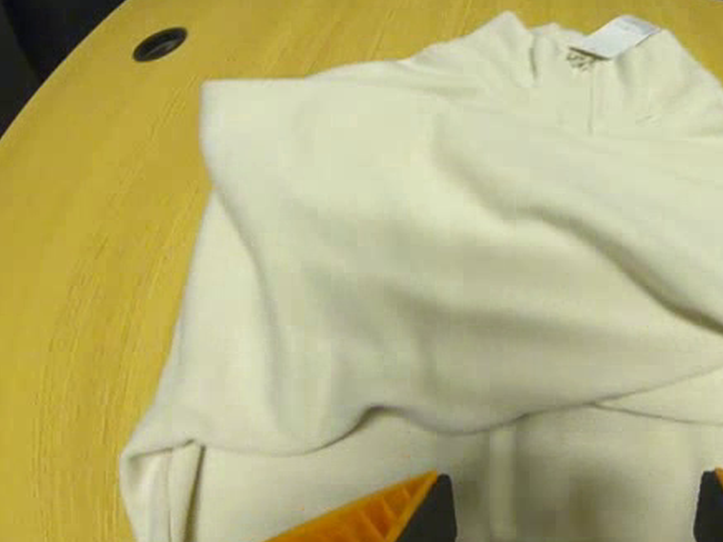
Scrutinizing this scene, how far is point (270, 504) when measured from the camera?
239 mm

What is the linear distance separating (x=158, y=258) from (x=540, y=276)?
0.24 metres

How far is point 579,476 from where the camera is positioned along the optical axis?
205 millimetres

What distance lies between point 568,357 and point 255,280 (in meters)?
0.16

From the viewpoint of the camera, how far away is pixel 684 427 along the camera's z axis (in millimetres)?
204

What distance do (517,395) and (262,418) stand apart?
123 mm

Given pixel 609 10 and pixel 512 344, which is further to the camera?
pixel 609 10

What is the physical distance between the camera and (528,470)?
213mm

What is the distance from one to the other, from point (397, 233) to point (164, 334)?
0.16 m

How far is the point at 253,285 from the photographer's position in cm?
27.7

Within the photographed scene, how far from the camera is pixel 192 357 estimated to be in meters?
0.27

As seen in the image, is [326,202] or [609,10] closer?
[326,202]

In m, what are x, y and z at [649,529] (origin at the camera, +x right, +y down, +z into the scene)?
(0.114, 0.134, 0.182)

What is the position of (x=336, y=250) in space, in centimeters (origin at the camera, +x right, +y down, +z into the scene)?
(-1.3, -1.1, 26.2)

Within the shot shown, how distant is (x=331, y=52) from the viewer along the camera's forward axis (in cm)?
39.3

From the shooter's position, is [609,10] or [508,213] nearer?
[508,213]

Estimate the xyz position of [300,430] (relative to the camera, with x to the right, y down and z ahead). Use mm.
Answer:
(-34, 82, 241)

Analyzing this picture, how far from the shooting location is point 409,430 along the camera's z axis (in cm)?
24.1

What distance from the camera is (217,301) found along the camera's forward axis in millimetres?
277

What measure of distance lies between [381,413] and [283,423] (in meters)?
0.05

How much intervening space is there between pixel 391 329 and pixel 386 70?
203 millimetres
